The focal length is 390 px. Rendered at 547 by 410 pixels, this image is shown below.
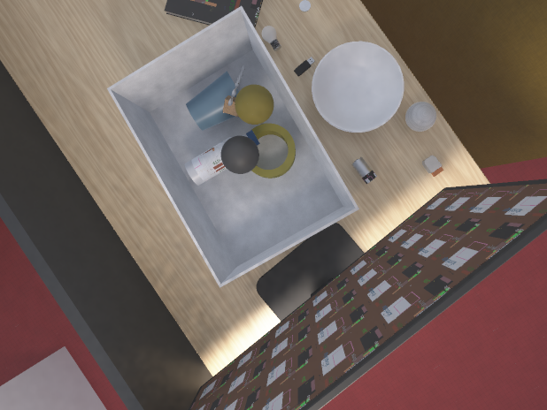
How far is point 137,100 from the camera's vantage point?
72.7 centimetres

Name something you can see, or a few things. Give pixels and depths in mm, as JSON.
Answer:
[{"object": "battery", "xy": [364, 170], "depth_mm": 756}, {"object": "monitor", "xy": [372, 296], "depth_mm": 484}, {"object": "ball", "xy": [240, 155], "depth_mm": 640}]

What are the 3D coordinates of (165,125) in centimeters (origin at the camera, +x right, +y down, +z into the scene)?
(-22.6, -16.7, 80.4)

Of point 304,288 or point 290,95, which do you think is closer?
point 290,95

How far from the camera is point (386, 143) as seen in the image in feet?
2.552

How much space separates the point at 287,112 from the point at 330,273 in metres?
0.339

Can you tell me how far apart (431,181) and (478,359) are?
3.731 ft

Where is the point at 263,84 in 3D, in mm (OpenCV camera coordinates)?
(-21, -248, 790)

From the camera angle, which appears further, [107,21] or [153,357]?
[107,21]

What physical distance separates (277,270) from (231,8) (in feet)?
1.778

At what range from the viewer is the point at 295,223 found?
78.9cm

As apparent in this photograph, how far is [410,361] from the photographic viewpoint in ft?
5.127

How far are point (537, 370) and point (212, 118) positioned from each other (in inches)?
64.27

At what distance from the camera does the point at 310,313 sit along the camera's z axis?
2.043ft

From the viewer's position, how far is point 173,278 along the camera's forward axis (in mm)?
811

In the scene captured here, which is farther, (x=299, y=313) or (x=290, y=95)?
(x=299, y=313)

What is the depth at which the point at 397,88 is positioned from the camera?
0.736m

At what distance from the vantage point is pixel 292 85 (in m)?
0.789
